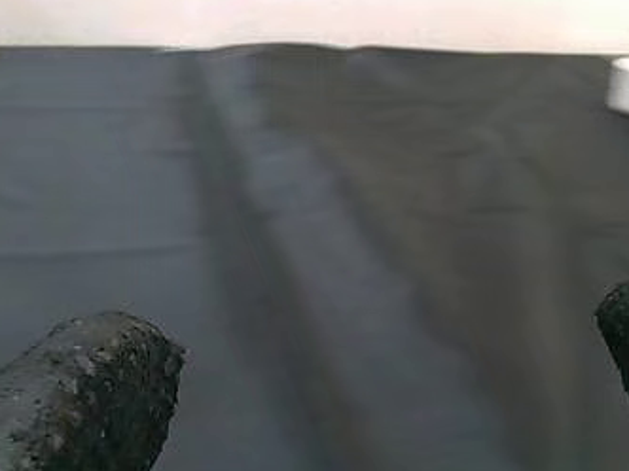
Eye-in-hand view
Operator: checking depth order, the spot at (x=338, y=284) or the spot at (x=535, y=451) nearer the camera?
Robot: That would be the spot at (x=535, y=451).
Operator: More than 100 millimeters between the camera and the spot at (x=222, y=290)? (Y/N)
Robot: Y
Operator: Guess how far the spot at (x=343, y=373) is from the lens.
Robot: It's roughly 260 millimeters from the lens.
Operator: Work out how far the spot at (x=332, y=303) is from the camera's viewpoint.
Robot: That's 303 millimeters.
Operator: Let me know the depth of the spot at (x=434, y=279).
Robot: Around 324 millimeters.
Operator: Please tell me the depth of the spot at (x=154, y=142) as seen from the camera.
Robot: 467 millimeters, roughly.
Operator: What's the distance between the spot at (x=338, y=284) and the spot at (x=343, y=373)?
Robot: I'd say 62 millimeters.
